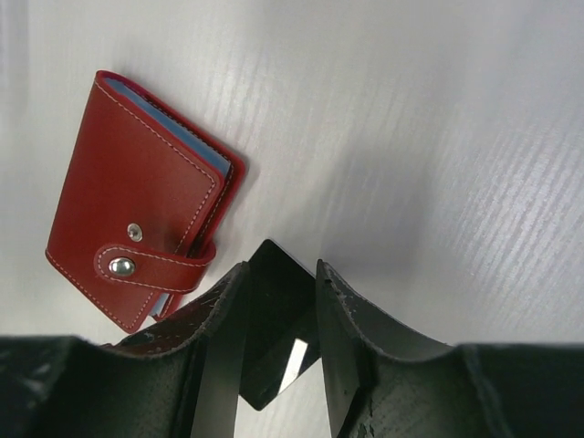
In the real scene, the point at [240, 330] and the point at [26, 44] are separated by 0.180 meters, point to point.
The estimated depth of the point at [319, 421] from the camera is 0.175 meters.
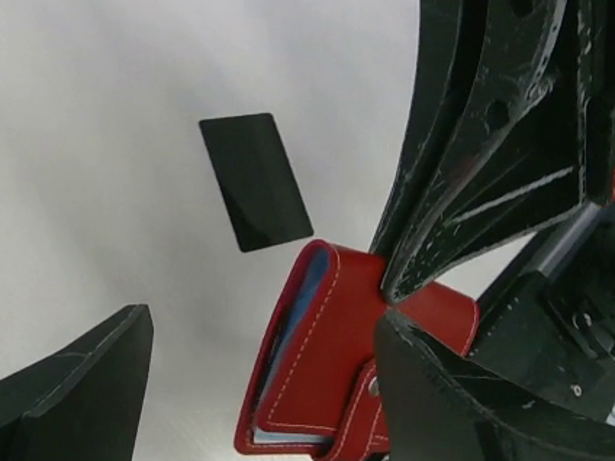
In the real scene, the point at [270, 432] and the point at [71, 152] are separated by 0.185 meters, point to point.
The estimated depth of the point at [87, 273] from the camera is 0.277 meters.
